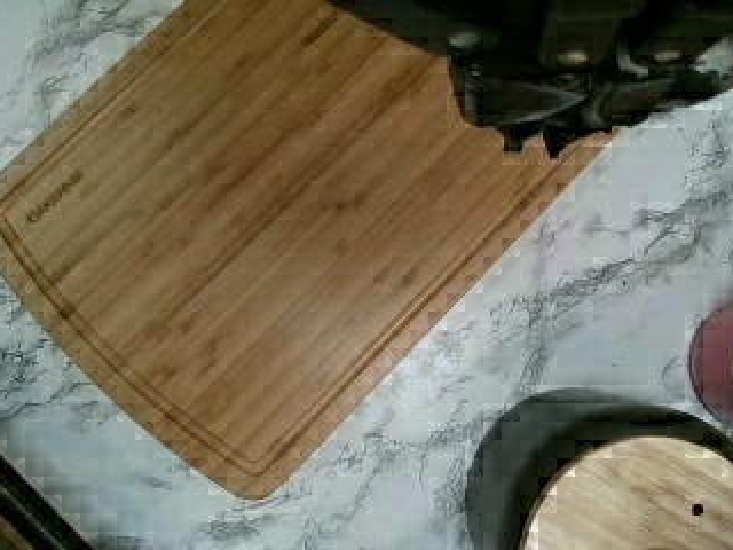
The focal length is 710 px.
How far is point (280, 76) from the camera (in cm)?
51.6
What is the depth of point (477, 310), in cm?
52.1
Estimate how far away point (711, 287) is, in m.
0.538
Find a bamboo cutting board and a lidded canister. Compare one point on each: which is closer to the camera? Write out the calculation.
Bamboo cutting board: at (246, 241), depth ≈ 50.3 cm
Lidded canister: at (656, 491), depth ≈ 36.8 cm
Comparison: 36.8 < 50.3
Closer: lidded canister
